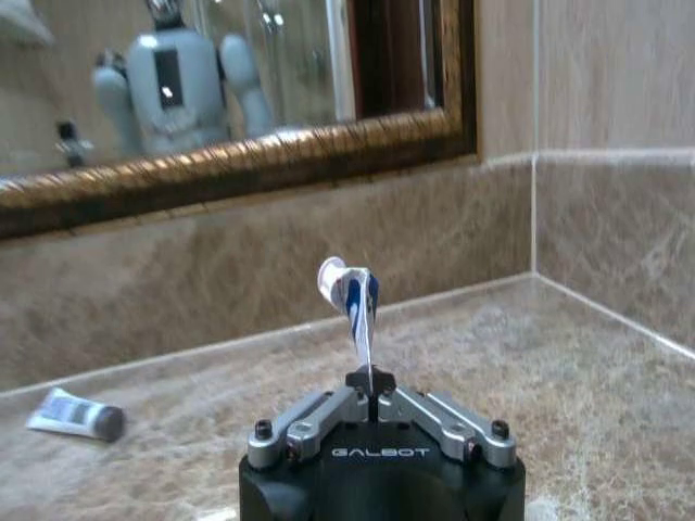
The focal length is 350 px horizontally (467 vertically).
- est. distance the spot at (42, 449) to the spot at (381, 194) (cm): 38.4
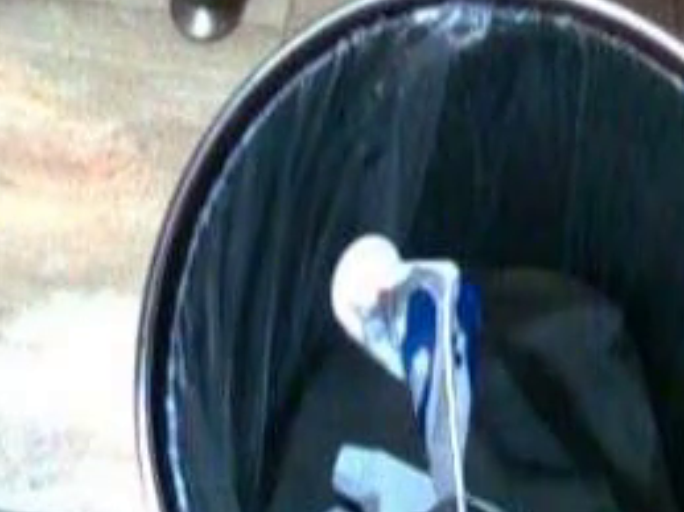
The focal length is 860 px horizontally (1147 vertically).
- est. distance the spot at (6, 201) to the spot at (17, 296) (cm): 5.8
